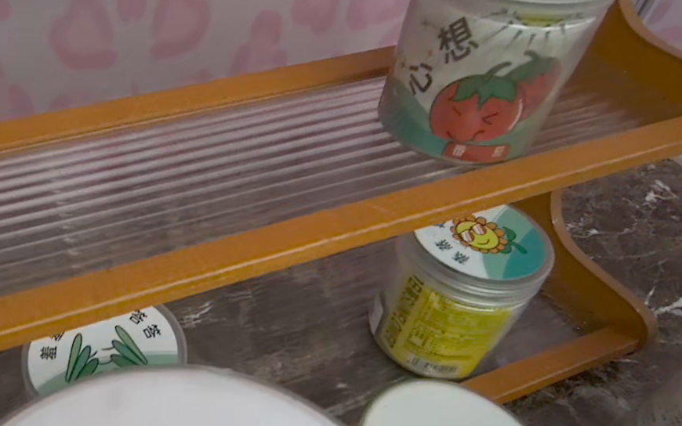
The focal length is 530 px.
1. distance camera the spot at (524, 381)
approximately 39.2 cm
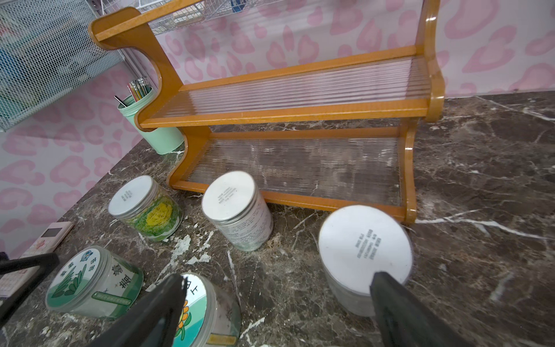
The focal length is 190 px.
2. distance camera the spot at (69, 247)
approximately 46.4 cm
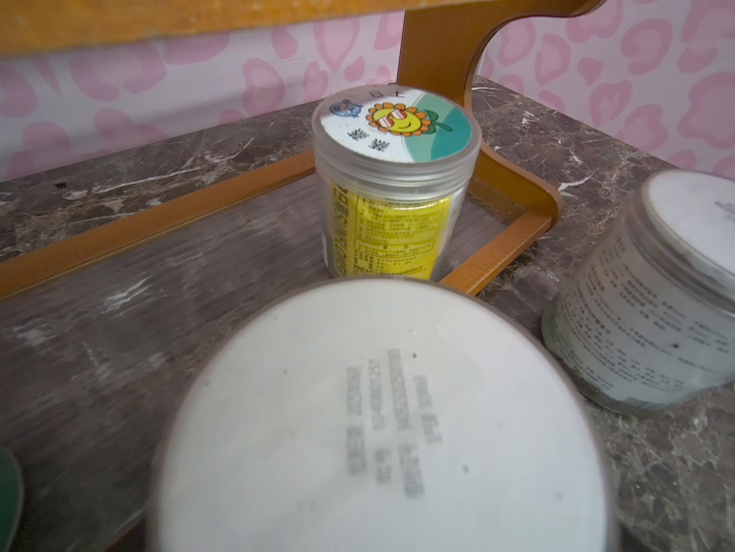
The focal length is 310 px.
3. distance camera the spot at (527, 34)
approximately 50.5 cm
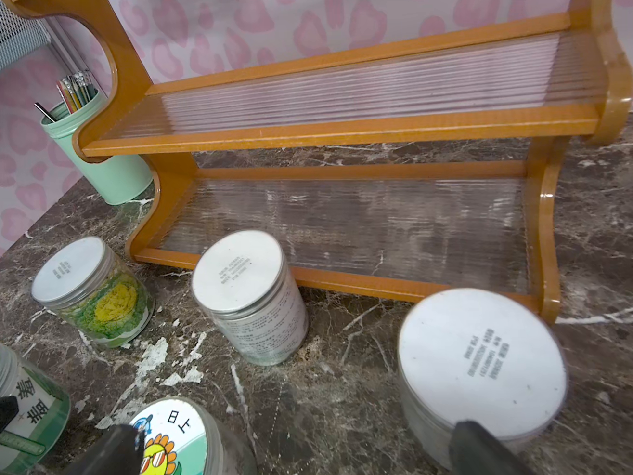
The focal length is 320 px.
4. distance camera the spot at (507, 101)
approximately 24.3 cm
